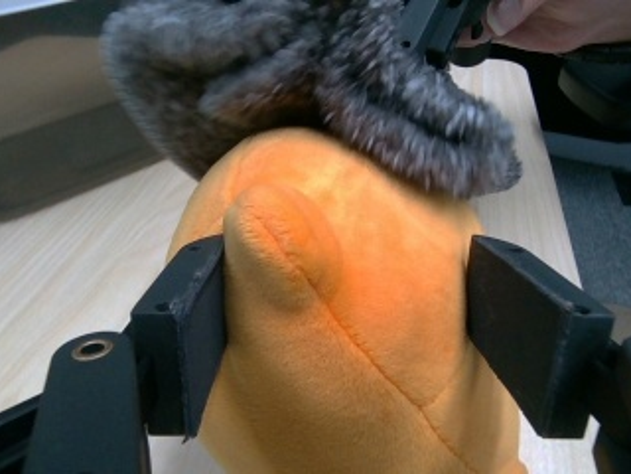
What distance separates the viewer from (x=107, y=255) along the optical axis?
0.831ft

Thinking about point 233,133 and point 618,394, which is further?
point 233,133

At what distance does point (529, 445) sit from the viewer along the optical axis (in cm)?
17.2

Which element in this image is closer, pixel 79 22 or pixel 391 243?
pixel 391 243

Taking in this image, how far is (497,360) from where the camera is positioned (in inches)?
3.37

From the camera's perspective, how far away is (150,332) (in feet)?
0.218

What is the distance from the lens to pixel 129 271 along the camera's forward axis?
0.243 meters

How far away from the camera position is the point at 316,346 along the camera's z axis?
84mm

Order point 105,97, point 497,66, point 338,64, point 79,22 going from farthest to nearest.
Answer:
point 497,66
point 105,97
point 79,22
point 338,64

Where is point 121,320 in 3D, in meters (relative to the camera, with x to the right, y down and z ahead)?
(-0.100, 0.043, 0.218)

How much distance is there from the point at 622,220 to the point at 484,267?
1.385 meters

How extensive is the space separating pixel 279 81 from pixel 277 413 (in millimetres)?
81

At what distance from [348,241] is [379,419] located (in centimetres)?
3.6

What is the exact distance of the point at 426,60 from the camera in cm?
12.8

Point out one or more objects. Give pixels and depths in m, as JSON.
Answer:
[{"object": "plush", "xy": [357, 297], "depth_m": 0.086}]

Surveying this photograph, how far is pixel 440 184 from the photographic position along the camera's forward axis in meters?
0.113

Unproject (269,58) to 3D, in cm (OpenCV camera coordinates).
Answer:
(-1.2, -4.7, 11.1)
